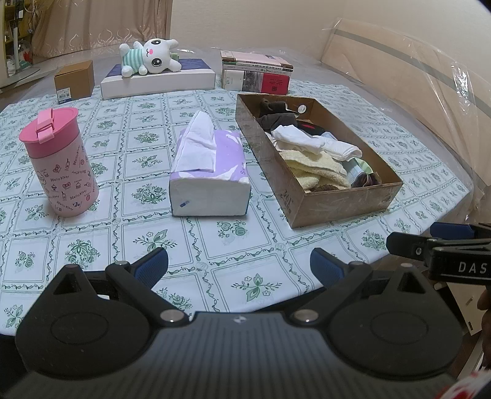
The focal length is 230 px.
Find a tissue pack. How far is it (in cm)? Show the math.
Pixel: (220, 191)
Edge pixels: (171, 173), (247, 172)
Size in the image = sqrt((247 - 171)^2 + (173 - 172)^2) = 76 px
Physical size ≈ 9.1 cm
Distance = focal length * physical size / size in the image = 230 * 9.1 / 76 = 27.5 cm
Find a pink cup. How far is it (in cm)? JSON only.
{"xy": [52, 139], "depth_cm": 19.3}
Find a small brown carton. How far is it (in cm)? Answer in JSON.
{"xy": [302, 208], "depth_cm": 28.3}
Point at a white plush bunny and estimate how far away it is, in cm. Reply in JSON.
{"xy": [152, 57], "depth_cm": 54.6}
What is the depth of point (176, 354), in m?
0.04
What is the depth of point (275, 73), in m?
0.68
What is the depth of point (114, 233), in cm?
26.3
